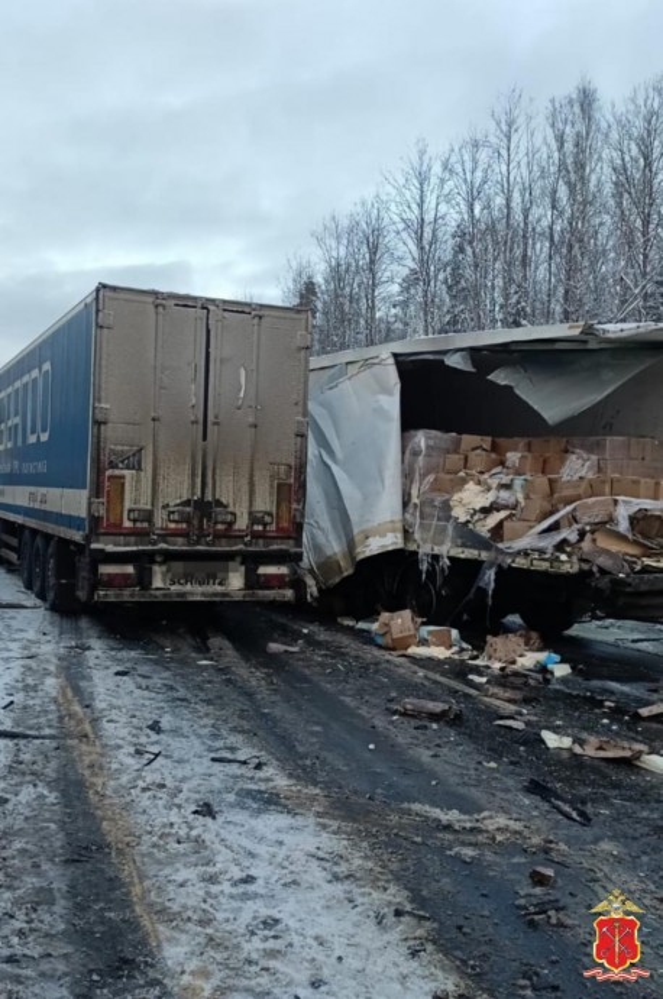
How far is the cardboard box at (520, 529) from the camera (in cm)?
896.1
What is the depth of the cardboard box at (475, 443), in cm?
1040.6
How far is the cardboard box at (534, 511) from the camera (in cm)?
896.9
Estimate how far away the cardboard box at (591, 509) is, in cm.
853.1
